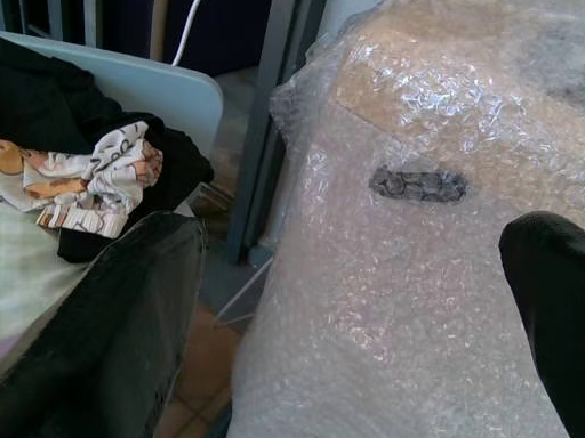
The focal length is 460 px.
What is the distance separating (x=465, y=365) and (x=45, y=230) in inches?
13.47

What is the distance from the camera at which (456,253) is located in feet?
0.83

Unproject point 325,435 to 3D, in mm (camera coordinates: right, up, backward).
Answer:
(26, -169, -367)

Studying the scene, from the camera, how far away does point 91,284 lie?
2.65 inches

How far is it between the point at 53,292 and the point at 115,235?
0.06 meters

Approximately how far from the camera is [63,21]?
47.75 inches

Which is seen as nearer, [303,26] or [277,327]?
[277,327]

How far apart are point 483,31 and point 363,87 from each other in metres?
0.07

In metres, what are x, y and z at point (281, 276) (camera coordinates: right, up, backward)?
(-0.008, -0.043, -0.353)

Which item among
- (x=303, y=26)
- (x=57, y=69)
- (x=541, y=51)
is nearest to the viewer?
(x=541, y=51)

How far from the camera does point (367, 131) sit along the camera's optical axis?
0.878 ft

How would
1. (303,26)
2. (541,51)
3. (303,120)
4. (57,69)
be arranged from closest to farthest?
1. (541,51)
2. (303,120)
3. (57,69)
4. (303,26)

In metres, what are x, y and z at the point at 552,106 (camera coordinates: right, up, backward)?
(0.123, 0.053, -0.209)

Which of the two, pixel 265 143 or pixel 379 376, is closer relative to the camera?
pixel 379 376

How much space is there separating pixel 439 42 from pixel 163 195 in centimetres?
27.8

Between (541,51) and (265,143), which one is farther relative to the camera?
(265,143)

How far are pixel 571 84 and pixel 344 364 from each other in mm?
224

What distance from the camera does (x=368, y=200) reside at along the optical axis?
0.905ft

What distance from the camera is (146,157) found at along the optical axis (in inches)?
16.51

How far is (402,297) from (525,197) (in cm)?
9.5

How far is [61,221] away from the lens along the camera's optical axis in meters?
0.38

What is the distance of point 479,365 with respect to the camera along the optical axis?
26.3 centimetres

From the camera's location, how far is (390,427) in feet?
1.04
